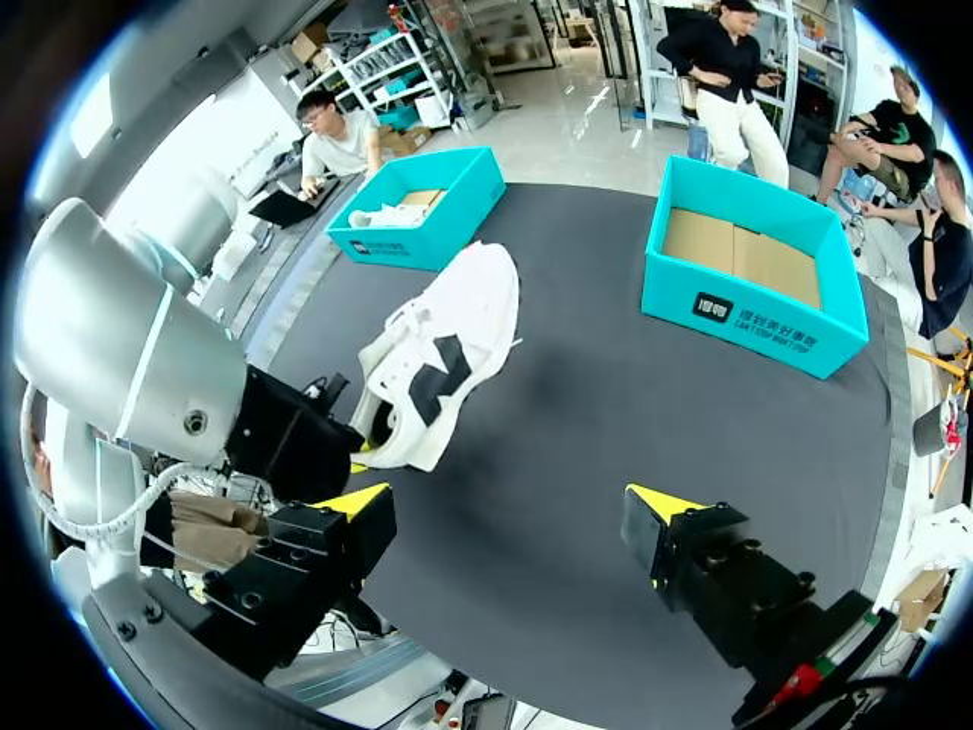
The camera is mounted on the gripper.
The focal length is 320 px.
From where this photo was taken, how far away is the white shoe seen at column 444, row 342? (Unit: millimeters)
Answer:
It's about 314 millimeters away.
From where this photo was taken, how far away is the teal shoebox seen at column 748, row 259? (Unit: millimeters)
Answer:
It's about 460 millimeters away.
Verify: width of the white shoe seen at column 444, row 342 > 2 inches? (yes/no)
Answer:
Yes
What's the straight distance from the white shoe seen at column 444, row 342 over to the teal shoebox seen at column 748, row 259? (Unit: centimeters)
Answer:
The distance is about 57.6 centimeters.
